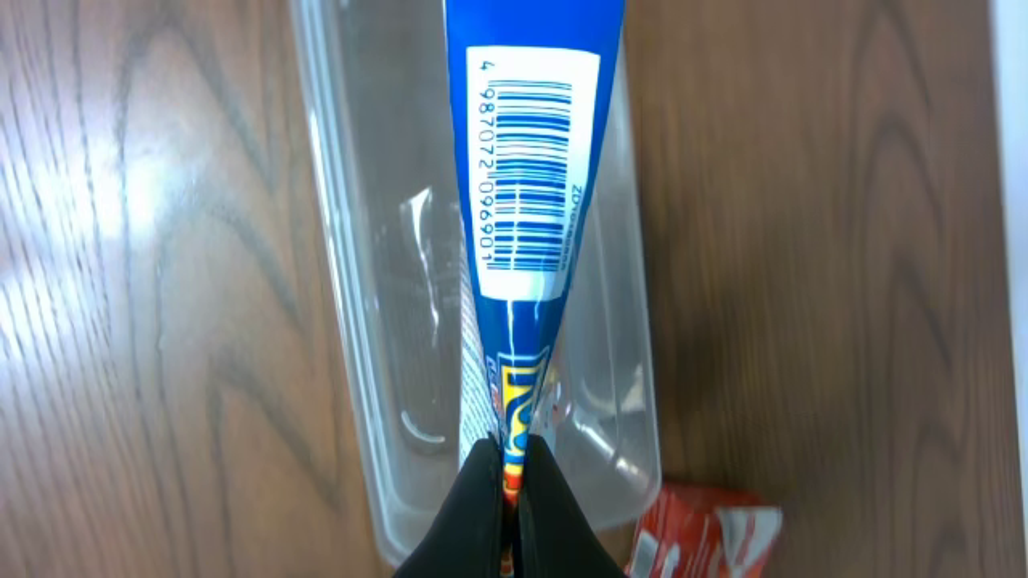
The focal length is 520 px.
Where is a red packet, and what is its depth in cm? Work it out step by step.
Position in the image: (709, 529)
Edges: (636, 530), (779, 530)
Span in the image = 779 - 636 = 143 px
True span ≈ 9.2 cm
Distance from the camera = focal length * true span / span in the image = 520 * 9.2 / 143 = 33.5 cm
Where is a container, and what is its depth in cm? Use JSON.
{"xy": [370, 40], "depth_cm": 29.3}
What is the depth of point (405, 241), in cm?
30.5
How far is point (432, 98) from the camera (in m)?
0.303
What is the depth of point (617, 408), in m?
0.345
